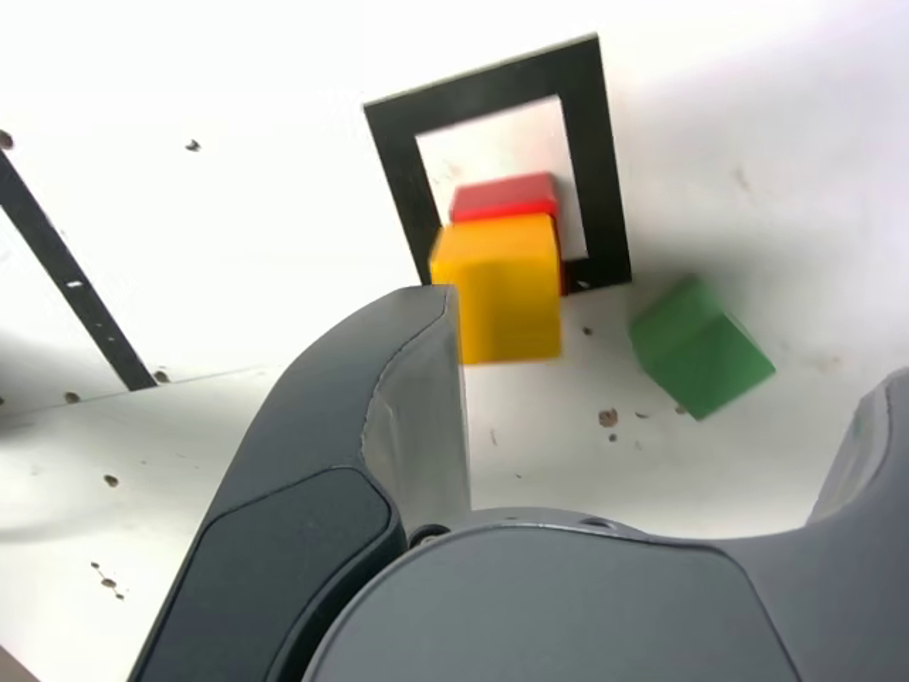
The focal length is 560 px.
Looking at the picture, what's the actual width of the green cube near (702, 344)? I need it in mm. 39 mm.
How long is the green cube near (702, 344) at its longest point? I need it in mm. 56 mm.
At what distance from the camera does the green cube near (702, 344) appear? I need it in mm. 228 mm.
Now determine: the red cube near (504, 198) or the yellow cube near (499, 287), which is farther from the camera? The red cube.
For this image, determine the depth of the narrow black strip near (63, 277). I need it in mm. 288 mm.
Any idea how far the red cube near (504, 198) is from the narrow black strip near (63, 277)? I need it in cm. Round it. 24 cm.
